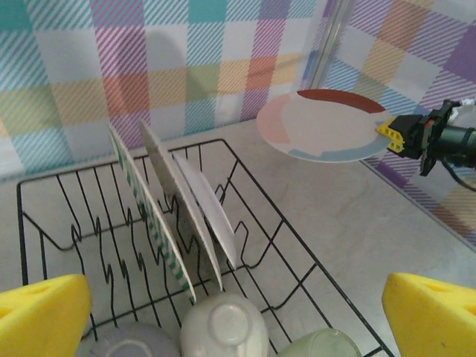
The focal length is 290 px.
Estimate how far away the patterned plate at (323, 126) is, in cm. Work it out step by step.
True span ≈ 21.7 cm
Edge pixels: (257, 123), (375, 127)
Span in pixels = √((375 − 257)² + (127 − 123)²) = 118 px
Depth = focal length × true span / span in pixels = 290 × 21.7 / 118 = 53.3 cm
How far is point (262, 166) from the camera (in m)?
0.683
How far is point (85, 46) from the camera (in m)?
0.496
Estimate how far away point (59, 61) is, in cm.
48.7
